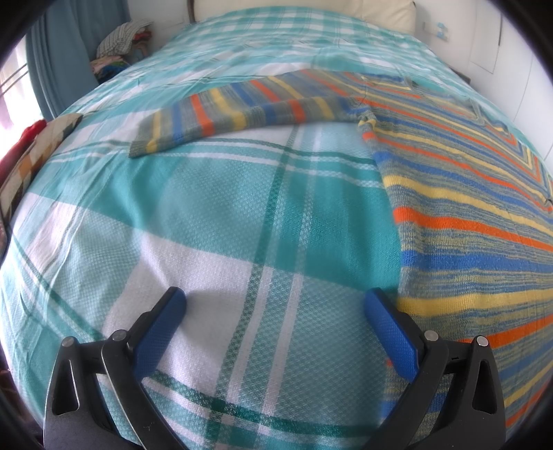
Question: Depth of the spot at pixel (155, 65) from the viewer? Answer in a sentence.
Answer: It's 51 centimeters away.

Question: Between the spot at pixel (155, 65) and the spot at pixel (399, 231), what's the distance? Answer in a sentence.
Answer: They're about 87 centimeters apart.

Question: From this vantage point, how far off is the spot at pixel (399, 231)? Answer in a sentence.
Answer: The camera is 10 centimeters from the spot at pixel (399, 231).

Question: Give the 3D distance separating the spot at pixel (359, 395) and the spot at pixel (313, 129). Tell me briefly.
Answer: roughly 19 centimeters

Question: Say the depth of the spot at pixel (313, 129). Tell me briefly.
Answer: 17 centimeters, roughly.

Question: Say whether the spot at pixel (359, 395) sits closer to the lens than the spot at pixel (169, 130) does. Yes or no?
Answer: yes

